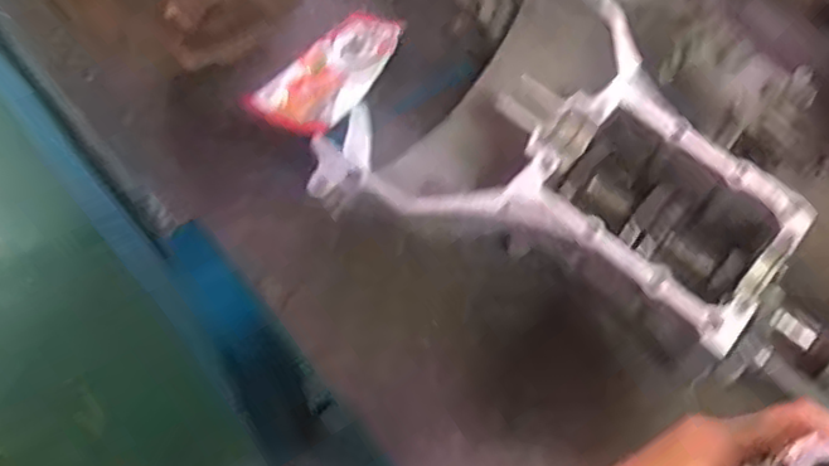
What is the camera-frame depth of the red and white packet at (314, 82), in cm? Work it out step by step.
Edge pixels: (272, 126), (399, 23)
Physical span parallel to the image plane ≈ 16.3 cm
Apparent span = √((399 - 272)² + (126 - 23)²) = 164 px
Focal length ≈ 780 px
Depth = focal length × physical span / apparent span = 780 × 16.3 / 164 = 77.5 cm
